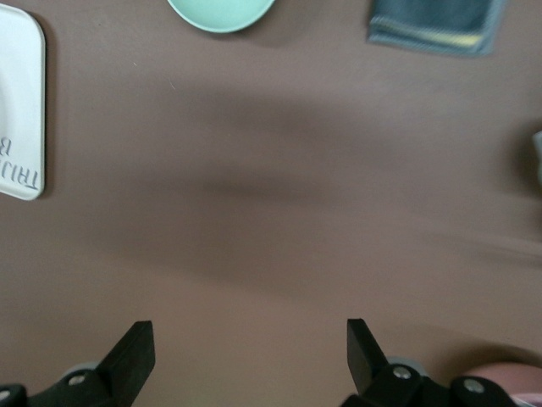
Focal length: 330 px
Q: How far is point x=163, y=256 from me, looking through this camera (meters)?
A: 0.499 m
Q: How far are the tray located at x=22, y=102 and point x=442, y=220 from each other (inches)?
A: 23.3 in
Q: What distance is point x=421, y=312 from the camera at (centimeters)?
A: 44.3 cm
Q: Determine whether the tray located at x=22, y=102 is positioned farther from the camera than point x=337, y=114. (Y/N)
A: Y
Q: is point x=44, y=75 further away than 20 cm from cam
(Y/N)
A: Y
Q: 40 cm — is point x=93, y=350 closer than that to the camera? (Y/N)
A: N
